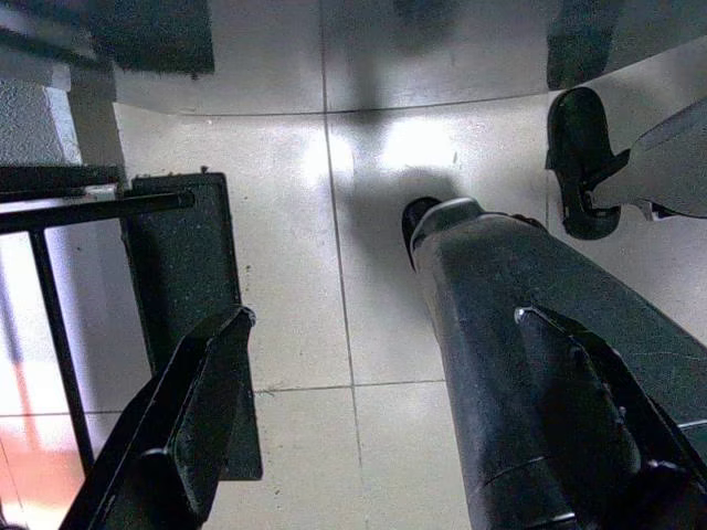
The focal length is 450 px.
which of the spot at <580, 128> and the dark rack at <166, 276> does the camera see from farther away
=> the dark rack at <166, 276>
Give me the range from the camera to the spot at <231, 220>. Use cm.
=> 63.3 centimeters
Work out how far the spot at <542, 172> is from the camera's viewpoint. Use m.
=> 0.589 meters
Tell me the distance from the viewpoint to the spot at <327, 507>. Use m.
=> 0.722 meters
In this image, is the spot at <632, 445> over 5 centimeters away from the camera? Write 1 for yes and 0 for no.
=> 1
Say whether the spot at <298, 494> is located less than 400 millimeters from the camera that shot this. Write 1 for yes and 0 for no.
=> 0
